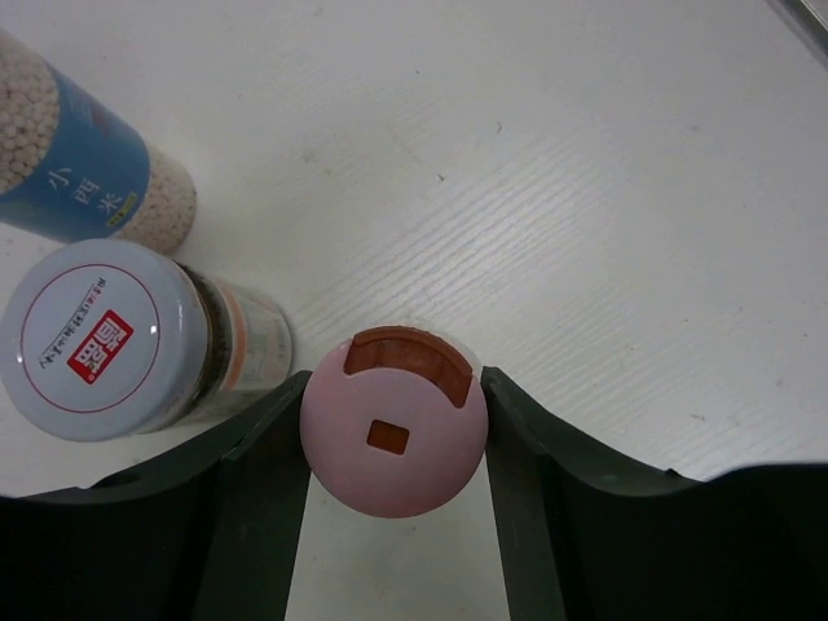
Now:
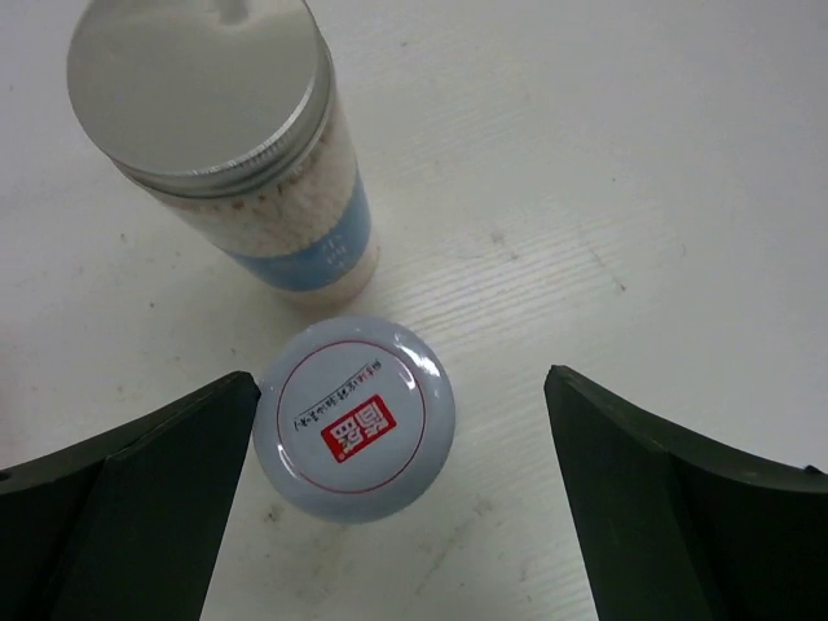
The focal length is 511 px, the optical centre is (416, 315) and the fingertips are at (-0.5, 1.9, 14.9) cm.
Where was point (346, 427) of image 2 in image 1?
[88, 350]
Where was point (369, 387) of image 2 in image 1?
[100, 305]
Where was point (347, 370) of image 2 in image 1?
[79, 293]
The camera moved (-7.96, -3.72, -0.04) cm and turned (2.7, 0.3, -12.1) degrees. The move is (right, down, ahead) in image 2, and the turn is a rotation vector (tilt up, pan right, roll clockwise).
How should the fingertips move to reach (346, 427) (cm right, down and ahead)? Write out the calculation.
In image 1: (88, 350)
Lens distortion: small
Corrected for the turn = (88, 350) rotated by (-2.7, -0.3, 12.1) degrees = (81, 304)
Disparity in x = 81 − 346 = -265 px
Pixels from centre = 81 − 416 = -335 px
Depth = (focal length × move right − pixels from centre × move ahead) ÷ disparity = (511 × (-7.96) − (-335) × (-0.04)) ÷ (-265) = (-4067.56 − 13.4) ÷ (-265) = -4080.96 ÷ (-265) = 15.4 cm
Right of the camera = (x − centre x) × depth ÷ focal length = (346 − 416) × 15.4 ÷ 511 = -2.1 cm
Down from the camera = (y − centre y) × depth ÷ focal length = (427 − 315) × 15.4 ÷ 511 = 3.4 cm
From the fingertips = (right, down, depth) − fingertips = (-2.1, 3.4, 15.4) − (-0.5, 1.9, 14.9) = (-1.6, 1.5, 0.5) cm
Between the fingers? maybe
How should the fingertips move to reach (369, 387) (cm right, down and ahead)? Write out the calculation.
In image 1: (100, 305)
Lens distortion: small
Corrected for the turn = (100, 305) rotated by (-2.7, -0.3, 12.1) degrees = (104, 263)
Disparity in x = 104 − 369 = -265 px
Pixels from centre = 104 − 416 = -312 px
Depth = (focal length × move right − pixels from centre × move ahead) ÷ disparity = (511 × (-7.96) − (-312) × (-0.04)) ÷ (-265) = (-4067.56 − 12.48) ÷ (-265) = -4080.04 ÷ (-265) = 15.4 cm
Right of the camera = (x − centre x) × depth ÷ focal length = (369 − 416) × 15.4 ÷ 511 = -1.4 cm
Down from the camera = (y − centre y) × depth ÷ focal length = (387 − 315) × 15.4 ÷ 511 = 2.2 cm
From the fingertips = (right, down, depth) − fingertips = (-1.4, 2.2, 15.4) − (-0.5, 1.9, 14.9) = (-0.9, 0.3, 0.5) cm
Between the fingers? yes
